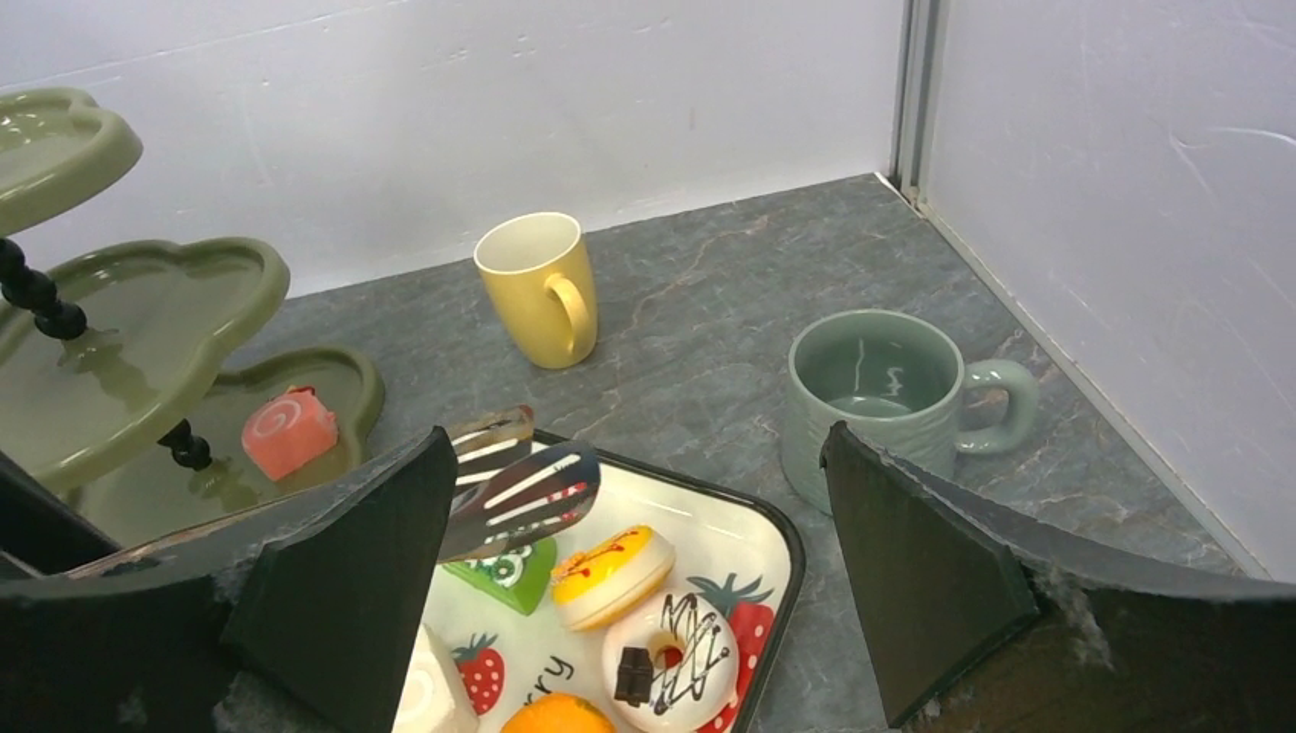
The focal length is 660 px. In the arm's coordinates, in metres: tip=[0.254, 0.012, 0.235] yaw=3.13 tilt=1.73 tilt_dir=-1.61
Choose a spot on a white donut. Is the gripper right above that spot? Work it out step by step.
White donut: pixel (677, 622)
Where the gripper would land: below the picture
Error right in the picture ≈ -0.016 m
Error up in the picture ≈ 0.056 m
Picture right, in the arm's axes = (cos(yaw), sin(yaw)) = (cos(3.13), sin(3.13)) = (-1.000, 0.012)
Picture up, in the arm's axes = (-sin(yaw), cos(yaw)) = (-0.012, -1.000)
Move = error right * picture right + error up * picture up = -0.016 * (-1.000, 0.012) + 0.056 * (-0.012, -1.000) = (0.015, -0.056) m
Goal = tip + move = (0.254, 0.012) + (0.015, -0.056) = (0.269, -0.044) m
Length of the move = sqrt(0.015^2 + (-0.056)^2) = 0.058 m
Lined up (within 0.02 m)? 0.058 >= 0.02, so no
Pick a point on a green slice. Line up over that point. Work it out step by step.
Green slice: pixel (511, 576)
Where the gripper would land: below the picture
Error right in the picture ≈ -0.104 m
Error up in the picture ≈ 0.088 m
Picture right, in the arm's axes = (cos(yaw), sin(yaw)) = (cos(3.13), sin(3.13)) = (-1.000, 0.012)
Picture up, in the arm's axes = (-sin(yaw), cos(yaw)) = (-0.012, -1.000)
Move = error right * picture right + error up * picture up = -0.104 * (-1.000, 0.012) + 0.088 * (-0.012, -1.000) = (0.103, -0.089) m
Goal = tip + move = (0.254, 0.012) + (0.103, -0.089) = (0.357, -0.077) m
Length of the move = sqrt(0.103^2 + (-0.089)^2) = 0.136 m
Lined up before the move (within 0.02 m)? 0.136 >= 0.02, so no
